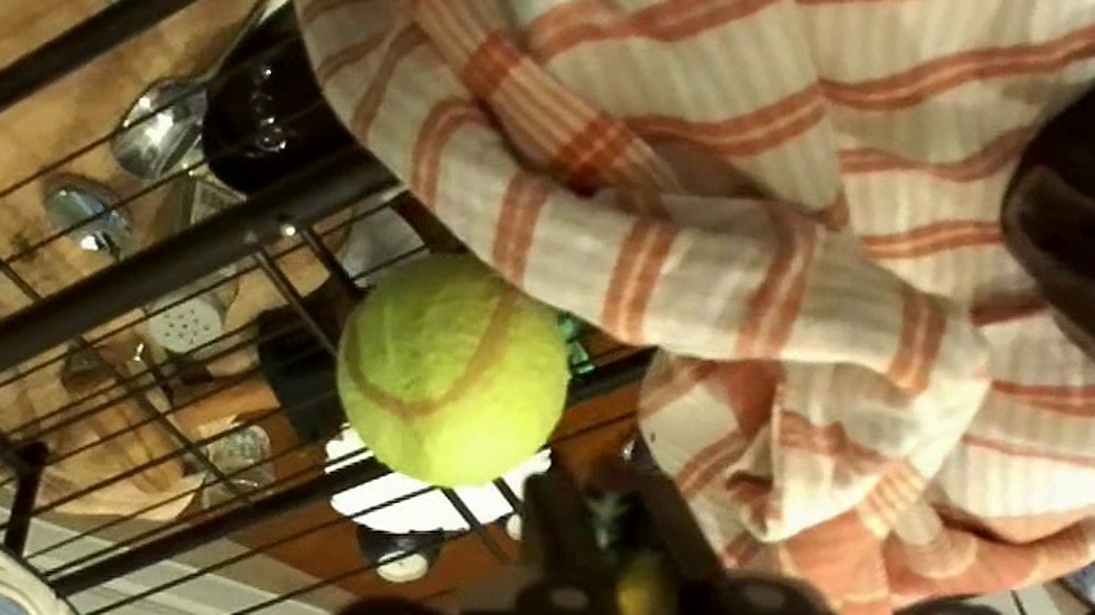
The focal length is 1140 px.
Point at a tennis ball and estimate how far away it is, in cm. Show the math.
Location: (449, 363)
Opposite edges: (354, 312), (545, 438)
Size in the image = sqrt((545 - 354)^2 + (438 - 312)^2) = 229 px
Actual size: about 6.0 cm
Depth = focal length * actual size / size in the image = 1140 * 6.0 / 229 = 29.9 cm
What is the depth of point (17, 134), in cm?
62.3
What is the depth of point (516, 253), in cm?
24.8
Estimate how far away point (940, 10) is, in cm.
25.1
